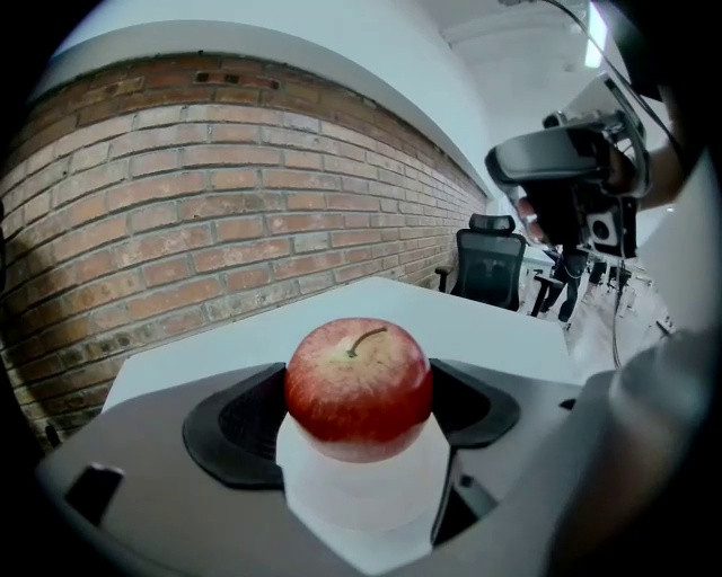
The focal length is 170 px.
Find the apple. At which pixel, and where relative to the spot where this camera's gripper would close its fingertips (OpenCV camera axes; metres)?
(358, 380), offset (-0.009, -0.021, -0.056)

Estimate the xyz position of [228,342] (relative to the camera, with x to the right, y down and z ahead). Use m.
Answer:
(-0.272, 0.115, 0.290)

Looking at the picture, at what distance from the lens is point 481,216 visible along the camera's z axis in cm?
110.0

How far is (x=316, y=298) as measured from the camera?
19.17 inches

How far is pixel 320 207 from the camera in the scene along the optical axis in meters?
0.456

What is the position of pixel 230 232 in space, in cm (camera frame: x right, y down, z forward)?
(-29.0, -12.1, 31.7)

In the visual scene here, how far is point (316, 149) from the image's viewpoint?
0.397m

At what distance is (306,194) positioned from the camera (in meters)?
0.417

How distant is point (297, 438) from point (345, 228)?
0.525 m

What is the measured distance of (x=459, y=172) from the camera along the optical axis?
1.146 metres

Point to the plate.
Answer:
(361, 503)

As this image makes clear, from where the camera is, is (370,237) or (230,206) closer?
(230,206)

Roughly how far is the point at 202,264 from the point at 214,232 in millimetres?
74

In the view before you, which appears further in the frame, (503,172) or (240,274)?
(240,274)

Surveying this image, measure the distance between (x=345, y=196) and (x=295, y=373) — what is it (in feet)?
1.786

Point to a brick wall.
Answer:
[203, 204]

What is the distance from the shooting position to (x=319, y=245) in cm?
48.0

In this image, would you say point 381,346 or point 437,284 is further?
point 437,284

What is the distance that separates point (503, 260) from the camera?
38.16 inches

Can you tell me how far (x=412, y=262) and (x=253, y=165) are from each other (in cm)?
76.3
